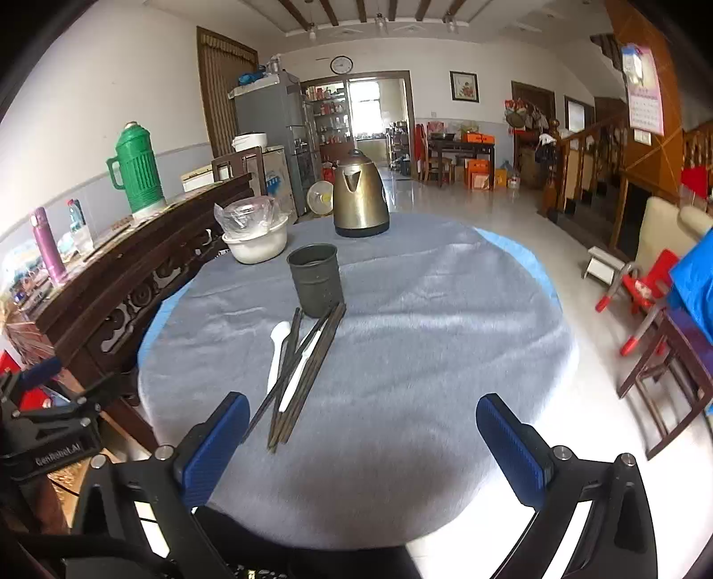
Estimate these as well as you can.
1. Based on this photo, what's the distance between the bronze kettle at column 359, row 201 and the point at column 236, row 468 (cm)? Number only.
63.2
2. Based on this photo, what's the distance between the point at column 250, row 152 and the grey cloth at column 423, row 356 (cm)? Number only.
177.8
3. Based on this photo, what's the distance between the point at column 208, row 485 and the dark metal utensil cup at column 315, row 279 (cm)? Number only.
34.9
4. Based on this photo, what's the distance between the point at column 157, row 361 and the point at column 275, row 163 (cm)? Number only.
238.1
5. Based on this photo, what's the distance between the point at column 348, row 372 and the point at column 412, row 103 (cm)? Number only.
472.4
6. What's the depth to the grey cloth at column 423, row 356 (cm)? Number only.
36.2
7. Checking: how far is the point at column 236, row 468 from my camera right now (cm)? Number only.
24.9
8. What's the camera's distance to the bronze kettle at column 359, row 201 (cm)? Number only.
65.8
